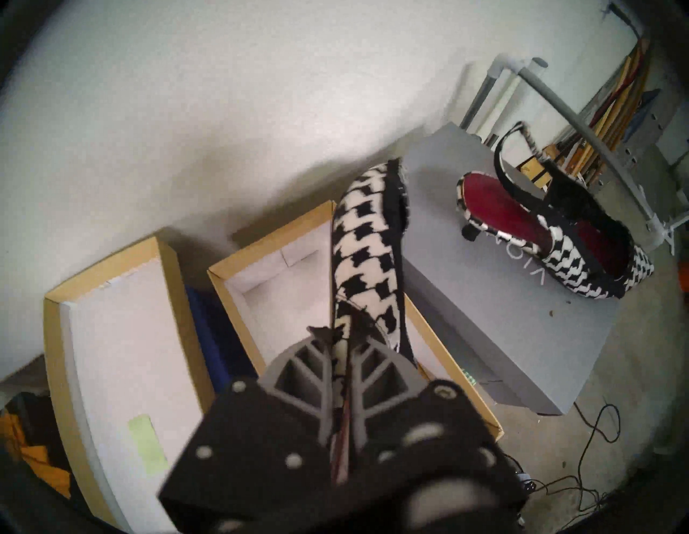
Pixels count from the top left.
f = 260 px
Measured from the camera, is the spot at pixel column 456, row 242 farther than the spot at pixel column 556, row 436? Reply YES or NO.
NO
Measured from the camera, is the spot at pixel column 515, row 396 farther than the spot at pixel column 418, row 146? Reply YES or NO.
NO
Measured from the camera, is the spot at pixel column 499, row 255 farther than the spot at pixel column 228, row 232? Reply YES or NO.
NO
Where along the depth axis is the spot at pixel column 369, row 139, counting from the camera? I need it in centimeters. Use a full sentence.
The spot at pixel column 369, row 139 sits 32.6 cm from the camera.
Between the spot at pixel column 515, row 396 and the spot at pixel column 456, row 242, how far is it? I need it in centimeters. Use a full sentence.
The spot at pixel column 456, row 242 and the spot at pixel column 515, row 396 are 16.4 cm apart.
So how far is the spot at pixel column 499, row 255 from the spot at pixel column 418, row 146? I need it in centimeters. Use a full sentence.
Between the spot at pixel column 499, row 255 and the spot at pixel column 418, row 146, the distance is 14.5 cm.
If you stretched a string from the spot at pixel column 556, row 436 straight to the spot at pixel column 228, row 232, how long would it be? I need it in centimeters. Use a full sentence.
The actual distance between the spot at pixel column 556, row 436 and the spot at pixel column 228, row 232 is close to 170.1 cm.
